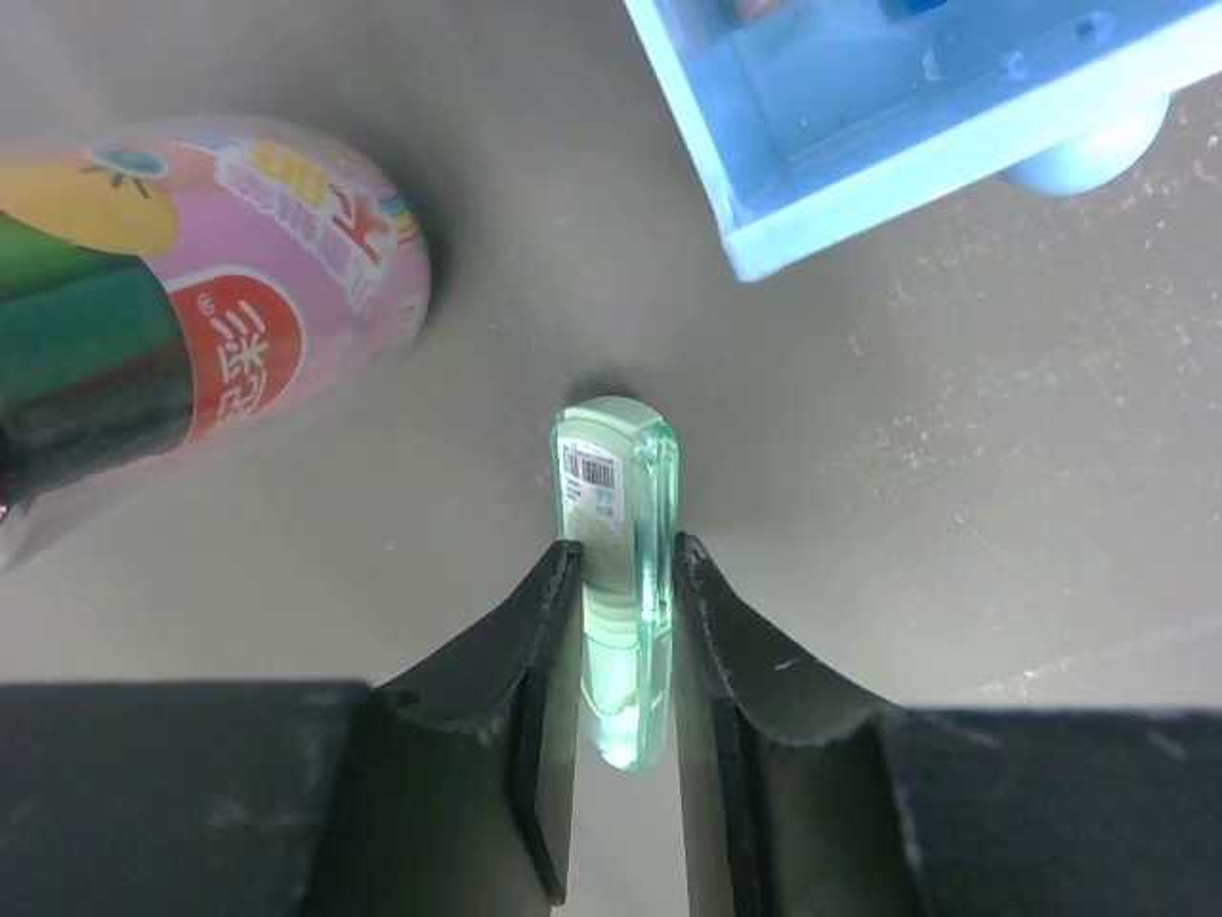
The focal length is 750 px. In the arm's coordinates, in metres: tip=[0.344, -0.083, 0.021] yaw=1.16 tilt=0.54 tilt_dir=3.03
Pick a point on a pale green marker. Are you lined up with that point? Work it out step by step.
Pale green marker: at (613, 444)
Going straight down, the gripper lands at: (625, 555)
Gap right in the picture ≈ 0.000 m
Gap up in the picture ≈ 0.026 m
Picture right, in the arm's axes = (cos(yaw), sin(yaw)) = (cos(1.16), sin(1.16)) = (0.399, 0.917)
Picture up, in the arm's axes = (-sin(yaw), cos(yaw)) = (-0.917, 0.399)
Move = gap right * picture right + gap up * picture up = 0.000 * (0.399, 0.917) + 0.026 * (-0.917, 0.399) = (-0.024, 0.010) m
Goal = tip + move = (0.344, -0.083) + (-0.024, 0.010) = (0.320, -0.073) m
Length of the move = sqrt((-0.024)^2 + 0.010^2) = 0.026 m
Lined up (within 0.02 m)? 0.026 >= 0.02, so no
